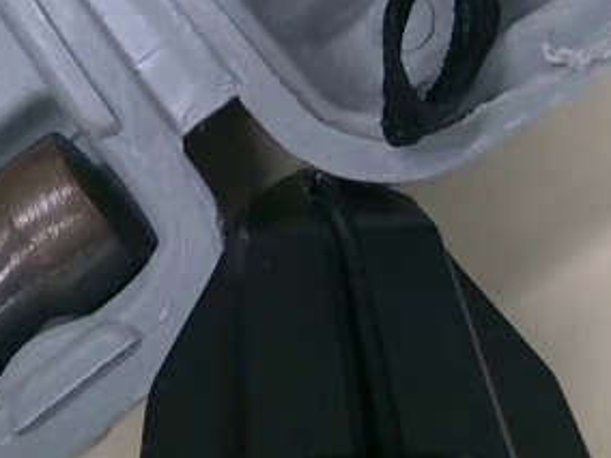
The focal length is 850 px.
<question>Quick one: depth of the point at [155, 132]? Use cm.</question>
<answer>9.4</answer>
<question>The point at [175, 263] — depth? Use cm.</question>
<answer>9.1</answer>
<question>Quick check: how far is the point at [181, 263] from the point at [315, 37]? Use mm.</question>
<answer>30</answer>
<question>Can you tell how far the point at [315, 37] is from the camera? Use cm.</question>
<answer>9.8</answer>
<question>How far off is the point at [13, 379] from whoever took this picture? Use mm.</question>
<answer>94</answer>
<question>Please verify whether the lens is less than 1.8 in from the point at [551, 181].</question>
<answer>No</answer>
